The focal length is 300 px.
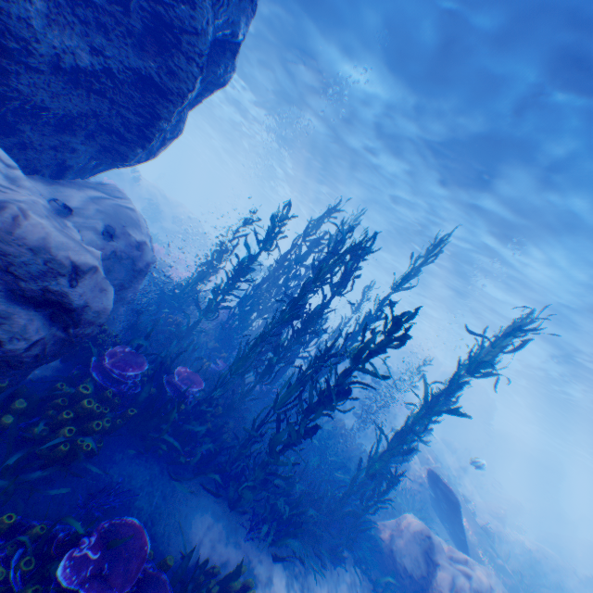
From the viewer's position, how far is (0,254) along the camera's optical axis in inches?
143

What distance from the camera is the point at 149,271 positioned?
737cm

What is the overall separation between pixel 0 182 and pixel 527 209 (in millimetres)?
15376

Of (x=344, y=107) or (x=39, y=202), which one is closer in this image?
(x=39, y=202)

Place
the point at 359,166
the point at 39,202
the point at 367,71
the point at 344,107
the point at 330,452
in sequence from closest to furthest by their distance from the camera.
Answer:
1. the point at 39,202
2. the point at 330,452
3. the point at 367,71
4. the point at 344,107
5. the point at 359,166

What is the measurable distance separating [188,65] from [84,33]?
1612 millimetres

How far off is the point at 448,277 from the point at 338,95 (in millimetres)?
15647

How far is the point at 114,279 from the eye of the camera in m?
6.51

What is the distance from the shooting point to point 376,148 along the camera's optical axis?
1568cm

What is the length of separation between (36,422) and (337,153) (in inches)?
775

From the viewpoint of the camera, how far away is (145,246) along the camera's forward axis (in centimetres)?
693

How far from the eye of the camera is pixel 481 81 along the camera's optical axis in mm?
8844

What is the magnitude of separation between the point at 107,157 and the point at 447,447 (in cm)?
3438

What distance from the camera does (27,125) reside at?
17.2ft

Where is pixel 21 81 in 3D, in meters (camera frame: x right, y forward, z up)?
(-4.04, 4.36, 3.17)

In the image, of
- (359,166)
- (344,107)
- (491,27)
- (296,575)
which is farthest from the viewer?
(359,166)

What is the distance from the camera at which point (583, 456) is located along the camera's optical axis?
140ft

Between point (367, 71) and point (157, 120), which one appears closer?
point (157, 120)

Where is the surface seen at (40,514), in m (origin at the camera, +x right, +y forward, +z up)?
(-3.57, 4.13, -3.04)

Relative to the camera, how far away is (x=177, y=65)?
5.57m

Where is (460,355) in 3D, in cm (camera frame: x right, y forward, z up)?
(2530, 4588, -910)

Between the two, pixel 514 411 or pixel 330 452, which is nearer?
pixel 330 452

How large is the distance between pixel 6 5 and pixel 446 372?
40.9 meters
